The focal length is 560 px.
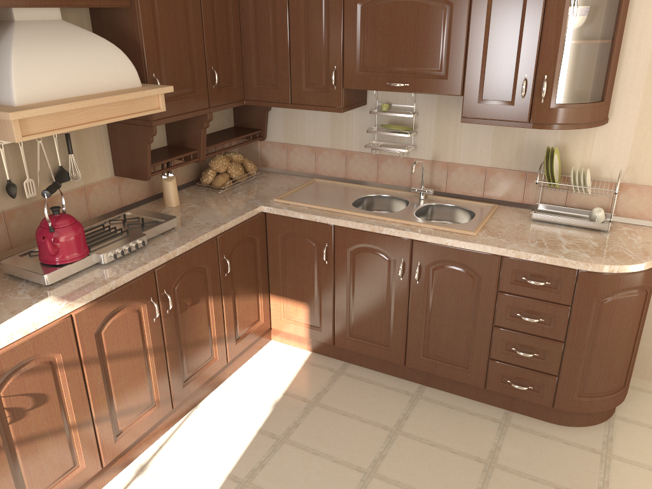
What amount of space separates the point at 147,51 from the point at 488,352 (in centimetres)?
203

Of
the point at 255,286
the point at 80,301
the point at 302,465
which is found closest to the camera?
the point at 80,301

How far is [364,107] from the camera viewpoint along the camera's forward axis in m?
3.13

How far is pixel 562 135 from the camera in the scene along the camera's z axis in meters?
2.70

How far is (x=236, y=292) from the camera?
286cm

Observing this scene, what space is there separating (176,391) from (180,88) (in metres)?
1.41

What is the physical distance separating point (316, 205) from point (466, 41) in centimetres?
104

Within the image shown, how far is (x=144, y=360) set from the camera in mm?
2347

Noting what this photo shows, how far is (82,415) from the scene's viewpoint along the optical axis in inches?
82.4

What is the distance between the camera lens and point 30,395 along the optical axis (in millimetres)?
1881

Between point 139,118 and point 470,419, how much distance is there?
81.7 inches

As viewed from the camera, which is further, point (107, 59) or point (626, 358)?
point (626, 358)

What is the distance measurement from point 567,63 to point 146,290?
1.97 meters

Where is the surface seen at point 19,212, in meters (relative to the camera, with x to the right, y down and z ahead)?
(-1.29, -0.13, 2.37)

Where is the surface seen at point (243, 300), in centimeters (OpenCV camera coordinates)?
(-43, 29, 293)

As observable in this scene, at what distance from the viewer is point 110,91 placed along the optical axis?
223 cm

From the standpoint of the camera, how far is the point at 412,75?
8.65 feet

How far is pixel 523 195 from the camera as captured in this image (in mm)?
2876

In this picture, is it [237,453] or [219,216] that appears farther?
[219,216]

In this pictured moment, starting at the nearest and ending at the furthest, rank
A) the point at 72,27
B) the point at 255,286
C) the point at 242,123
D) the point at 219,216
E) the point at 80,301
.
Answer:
1. the point at 80,301
2. the point at 72,27
3. the point at 219,216
4. the point at 255,286
5. the point at 242,123

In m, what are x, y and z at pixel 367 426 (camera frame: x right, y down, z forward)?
(0.19, 0.84, 2.61)

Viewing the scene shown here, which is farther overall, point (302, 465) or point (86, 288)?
point (302, 465)

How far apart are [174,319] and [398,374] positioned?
119cm
